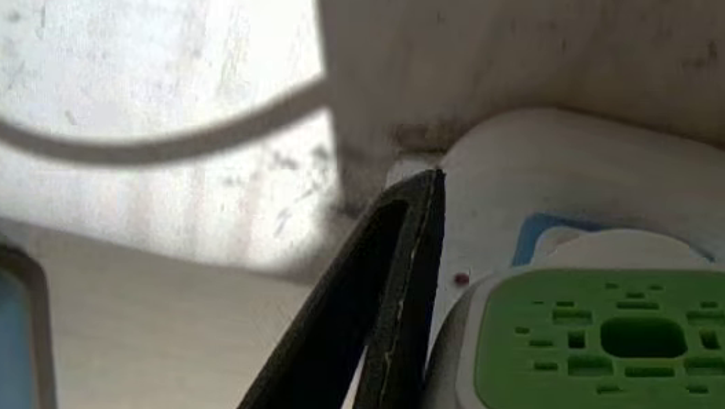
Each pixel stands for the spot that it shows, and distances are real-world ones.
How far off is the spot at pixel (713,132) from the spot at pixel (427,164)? About 0.056 m.
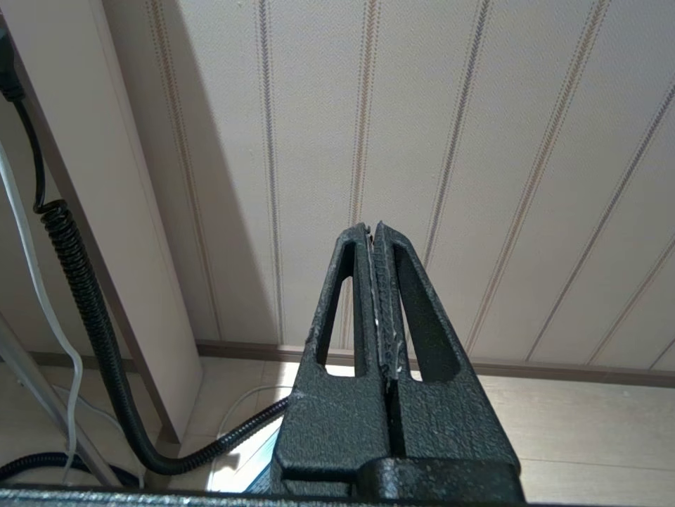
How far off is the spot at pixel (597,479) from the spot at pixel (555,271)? About 0.368 m.
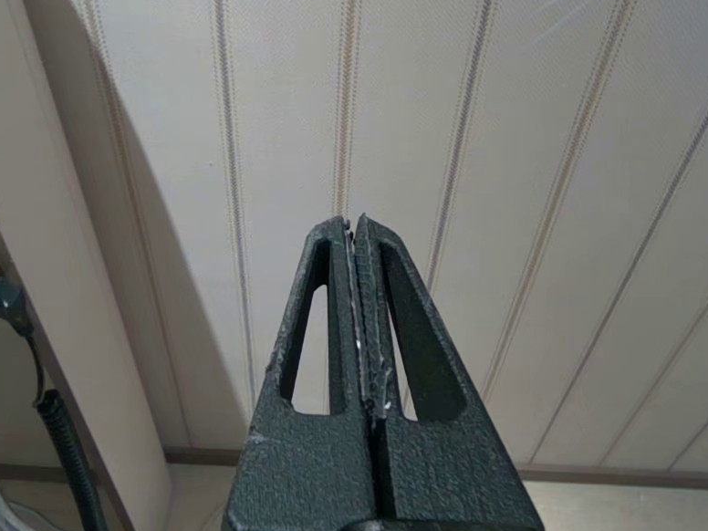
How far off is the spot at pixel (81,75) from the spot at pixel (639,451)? About 0.909 m.
